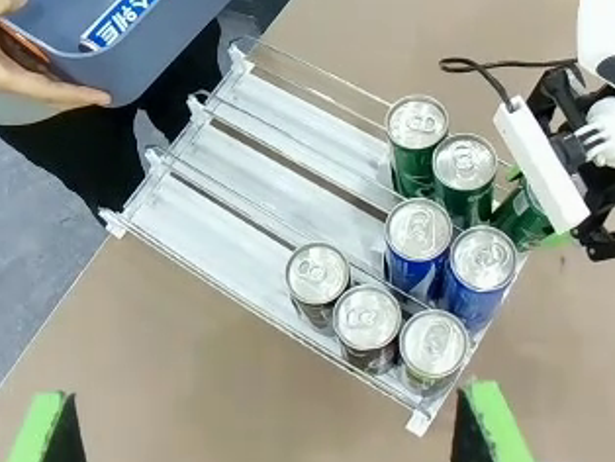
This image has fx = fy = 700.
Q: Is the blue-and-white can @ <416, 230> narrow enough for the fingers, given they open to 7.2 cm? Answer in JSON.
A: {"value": true}
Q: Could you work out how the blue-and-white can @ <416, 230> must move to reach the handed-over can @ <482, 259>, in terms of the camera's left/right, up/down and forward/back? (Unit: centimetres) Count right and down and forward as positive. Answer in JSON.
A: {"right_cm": 4.8, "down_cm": 2.1, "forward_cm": -1.9}
